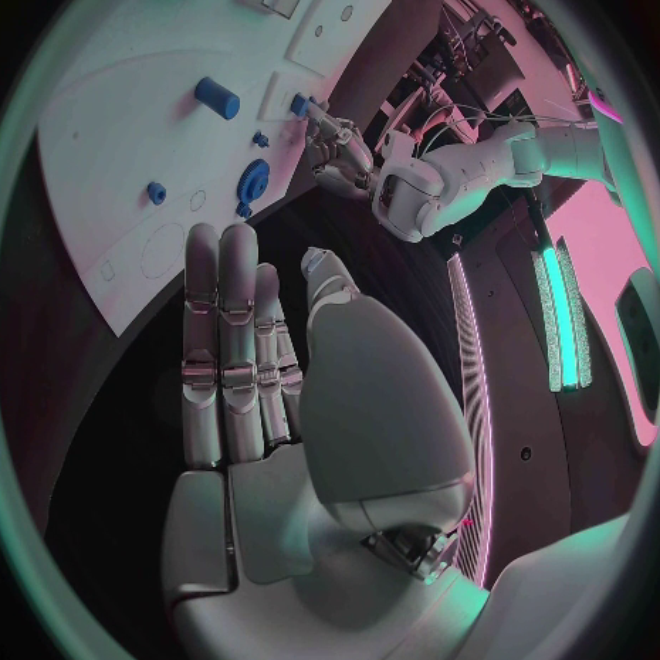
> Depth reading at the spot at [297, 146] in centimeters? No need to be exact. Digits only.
30
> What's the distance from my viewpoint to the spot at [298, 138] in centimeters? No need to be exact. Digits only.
28
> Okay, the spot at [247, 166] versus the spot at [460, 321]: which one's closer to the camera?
spot at [247, 166]
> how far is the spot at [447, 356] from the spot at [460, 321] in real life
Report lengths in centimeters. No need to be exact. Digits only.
96
